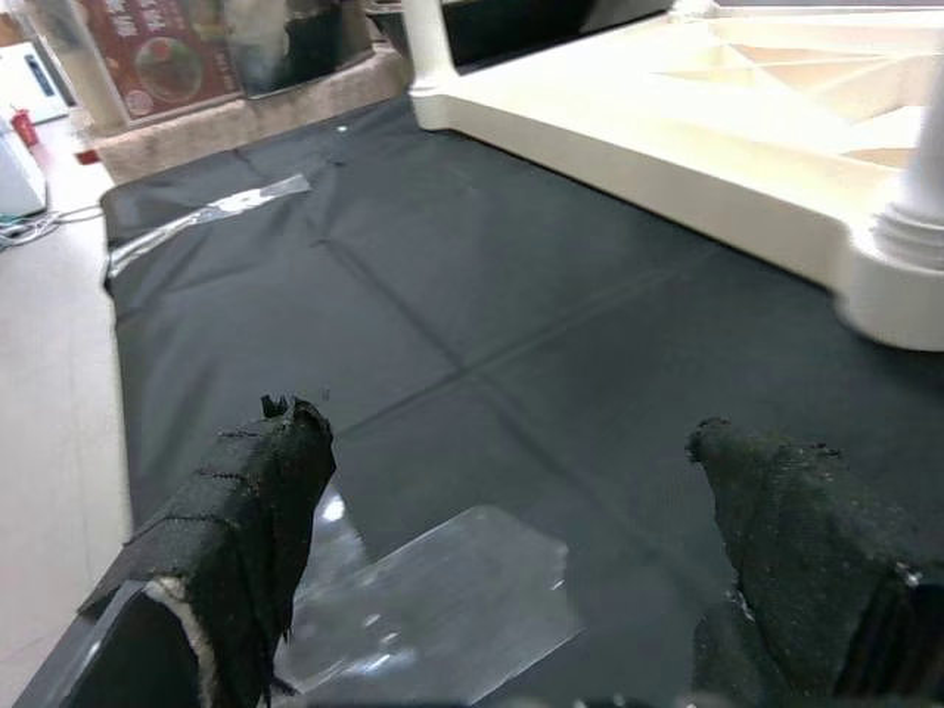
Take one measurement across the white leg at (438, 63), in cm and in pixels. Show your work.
Real size ≈ 3.7 cm
Edges: (414, 65), (452, 62)
Size in the image = √((452 - 414)² + (65 - 62)²) = 38 px
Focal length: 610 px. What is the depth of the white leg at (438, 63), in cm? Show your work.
Distance from the camera = focal length · real size / size in the image = 610 · 3.7 / 38 = 59.4 cm
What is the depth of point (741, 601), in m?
0.09
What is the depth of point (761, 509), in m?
0.08
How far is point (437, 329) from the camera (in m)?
0.29
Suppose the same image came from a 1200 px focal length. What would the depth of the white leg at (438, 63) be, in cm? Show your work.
Distance from the camera = focal length · real size / size in the image = 1200 · 3.7 / 38 = 116.8 cm
